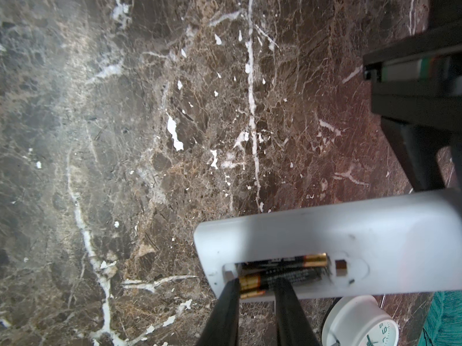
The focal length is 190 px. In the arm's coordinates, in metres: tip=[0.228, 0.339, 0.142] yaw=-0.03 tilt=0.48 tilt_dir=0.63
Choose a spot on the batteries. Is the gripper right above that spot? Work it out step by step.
Batteries: pixel (299, 273)
Where the gripper would land: (254, 290)
Error right in the picture: about 0.017 m
Error up in the picture: about 0.012 m
Picture right, in the arm's axes = (cos(yaw), sin(yaw)) = (cos(-0.03), sin(-0.03)) = (1.000, -0.030)
Picture up, in the arm's axes = (-sin(yaw), cos(yaw)) = (0.030, 1.000)
Move = error right * picture right + error up * picture up = 0.017 * (1.000, -0.030) + 0.012 * (0.030, 1.000) = (0.017, 0.011) m
Goal = tip + move = (0.228, 0.339) + (0.017, 0.011) = (0.245, 0.350) m
Distance to move = sqrt(0.017^2 + 0.011^2) = 0.02025 m
Lined up (within 0.02 m)? 0.02025 >= 0.02, so no
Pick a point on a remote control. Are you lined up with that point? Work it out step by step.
Remote control: pixel (340, 237)
Where the gripper would land: (254, 290)
Error right in the picture: about 0.029 m
Error up in the picture: about 0.031 m
Picture right, in the arm's axes = (cos(yaw), sin(yaw)) = (cos(-0.03), sin(-0.03)) = (1.000, -0.030)
Picture up, in the arm's axes = (-sin(yaw), cos(yaw)) = (0.030, 1.000)
Move = error right * picture right + error up * picture up = 0.029 * (1.000, -0.030) + 0.031 * (0.030, 1.000) = (0.030, 0.030) m
Goal = tip + move = (0.228, 0.339) + (0.030, 0.030) = (0.258, 0.369) m
Distance to move = sqrt(0.030^2 + 0.030^2) = 0.042 m
Lined up (within 0.02 m)? 0.042 >= 0.02, so no
